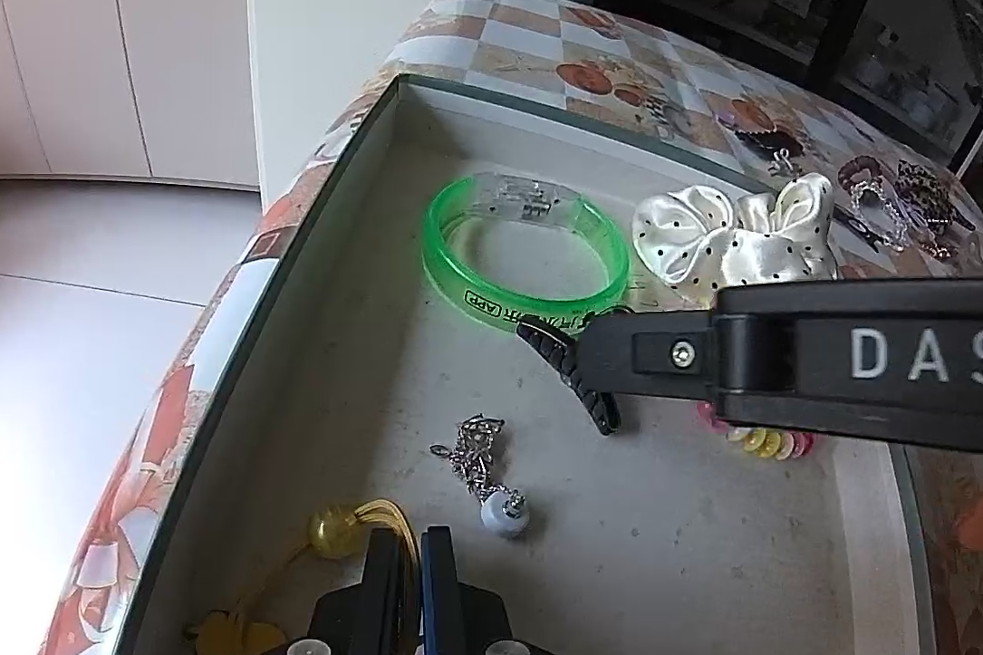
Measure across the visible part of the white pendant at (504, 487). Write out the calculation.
Physical span ≈ 3.2 cm
Endpoints: (459, 426), (529, 522)
Span in the image = √((529 - 459)² + (522 - 426)²) = 119 px
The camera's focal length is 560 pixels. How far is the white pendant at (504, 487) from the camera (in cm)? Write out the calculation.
Distance = focal length · physical span / span in the image = 560 · 3.2 / 119 = 15.1 cm
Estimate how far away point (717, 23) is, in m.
0.739
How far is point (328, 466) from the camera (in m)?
0.148
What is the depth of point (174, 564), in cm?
10.5
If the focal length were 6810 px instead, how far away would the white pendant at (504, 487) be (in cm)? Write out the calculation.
Distance = focal length · physical span / span in the image = 6810 · 3.2 / 119 = 183.1 cm
